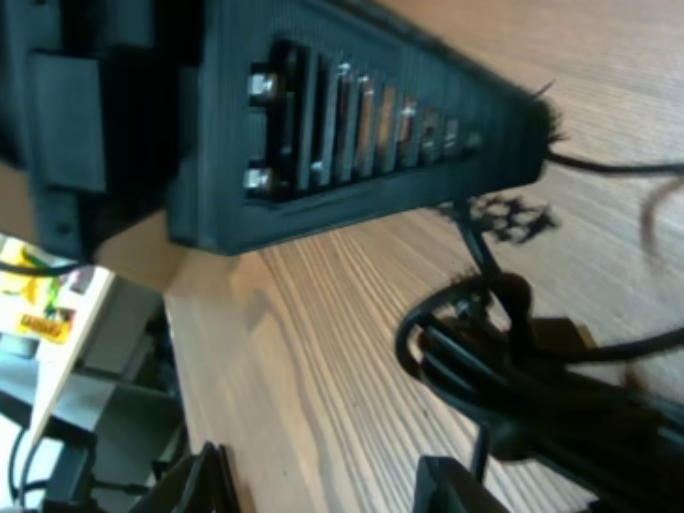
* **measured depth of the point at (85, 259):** 129 mm.
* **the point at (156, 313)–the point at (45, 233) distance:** 2244 mm.
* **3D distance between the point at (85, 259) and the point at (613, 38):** 312 mm.
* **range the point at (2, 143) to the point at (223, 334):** 521 mm.
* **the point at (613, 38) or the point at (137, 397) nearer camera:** The point at (613, 38).
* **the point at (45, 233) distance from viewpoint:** 127 mm.
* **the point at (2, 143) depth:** 154 mm.
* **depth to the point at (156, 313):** 2267 mm.
